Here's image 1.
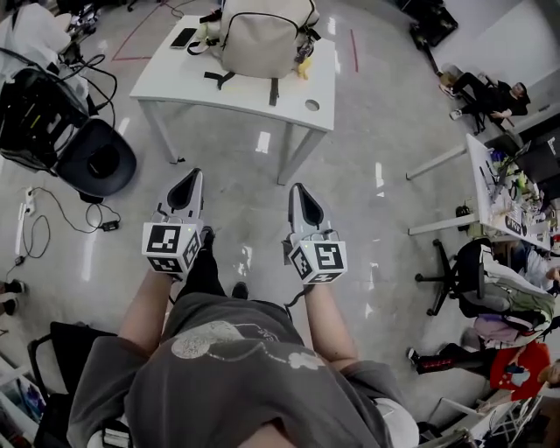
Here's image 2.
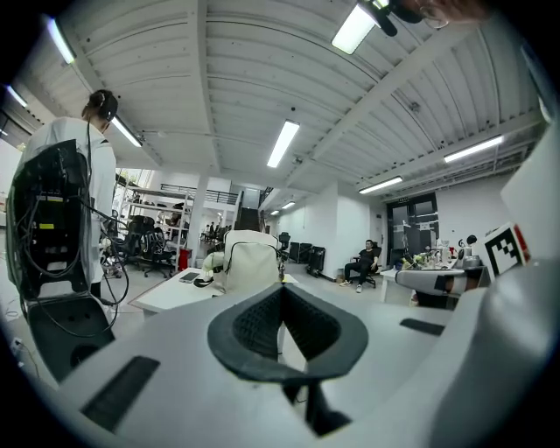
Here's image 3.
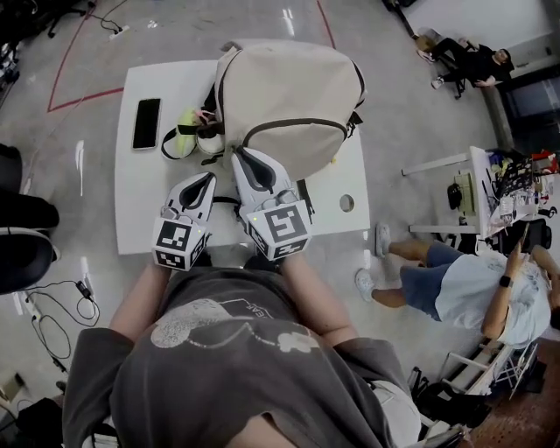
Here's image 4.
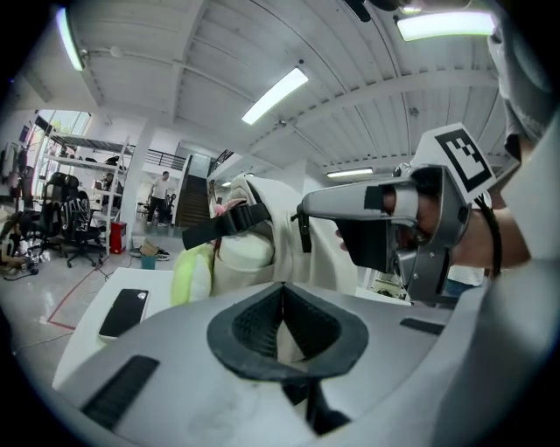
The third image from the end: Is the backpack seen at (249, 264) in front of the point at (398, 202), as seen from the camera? Yes.
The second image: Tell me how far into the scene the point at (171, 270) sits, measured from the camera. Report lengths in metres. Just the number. 2.41
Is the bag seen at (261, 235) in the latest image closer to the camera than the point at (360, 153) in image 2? Yes.
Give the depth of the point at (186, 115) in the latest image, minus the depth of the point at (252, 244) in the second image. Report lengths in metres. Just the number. 1.28
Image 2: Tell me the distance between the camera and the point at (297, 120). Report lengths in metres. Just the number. 1.78
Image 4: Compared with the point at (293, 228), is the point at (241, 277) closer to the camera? Yes.
